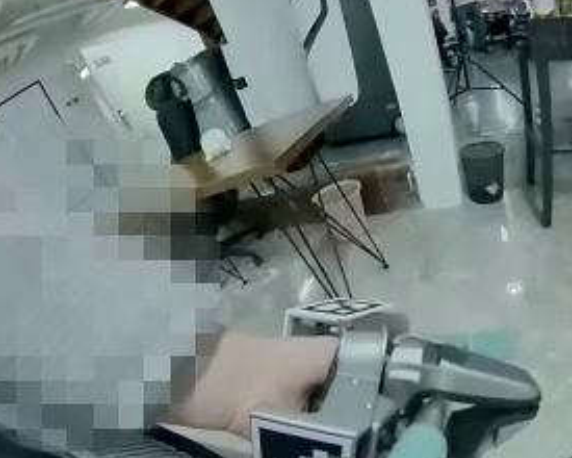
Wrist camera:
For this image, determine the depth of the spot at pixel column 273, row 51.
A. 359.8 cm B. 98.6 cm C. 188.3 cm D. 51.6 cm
C

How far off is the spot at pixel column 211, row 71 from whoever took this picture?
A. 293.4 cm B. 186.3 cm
A

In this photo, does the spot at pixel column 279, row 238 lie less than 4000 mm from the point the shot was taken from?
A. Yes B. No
A

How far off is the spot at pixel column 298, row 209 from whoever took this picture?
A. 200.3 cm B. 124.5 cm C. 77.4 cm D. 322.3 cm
A

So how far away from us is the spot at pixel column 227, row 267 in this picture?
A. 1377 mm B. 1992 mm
B

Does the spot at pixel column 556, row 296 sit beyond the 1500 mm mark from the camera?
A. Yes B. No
B

